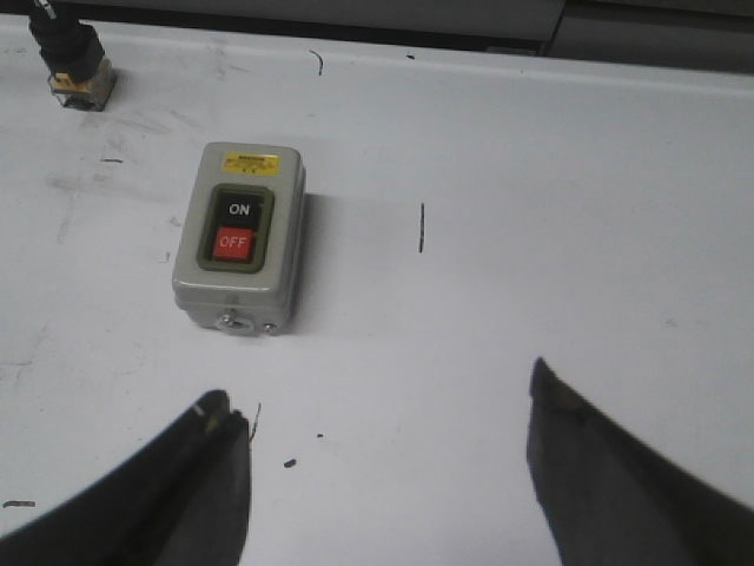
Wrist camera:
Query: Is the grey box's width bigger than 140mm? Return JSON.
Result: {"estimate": false}
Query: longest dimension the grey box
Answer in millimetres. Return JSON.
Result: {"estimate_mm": 107}
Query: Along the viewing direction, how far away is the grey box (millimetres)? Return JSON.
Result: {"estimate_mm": 298}
